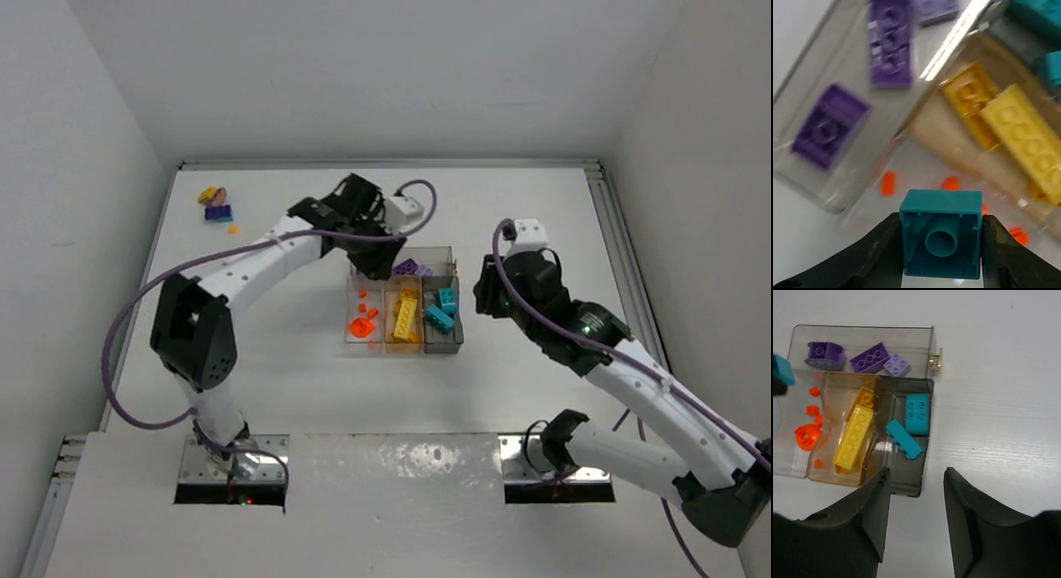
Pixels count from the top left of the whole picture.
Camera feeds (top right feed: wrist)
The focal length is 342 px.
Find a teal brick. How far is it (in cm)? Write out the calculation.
Pixel: (941, 248)
Edge pixels: (939, 277), (941, 191)
Span in the image = √((941 − 939)² + (277 − 191)²) = 86 px
Actual span ≈ 3.7 cm
Distance = focal length × actual span ÷ span in the image = 342 × 3.7 ÷ 86 = 14.7 cm
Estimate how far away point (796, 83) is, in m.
0.268
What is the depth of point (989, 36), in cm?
21.2
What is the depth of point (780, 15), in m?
0.256
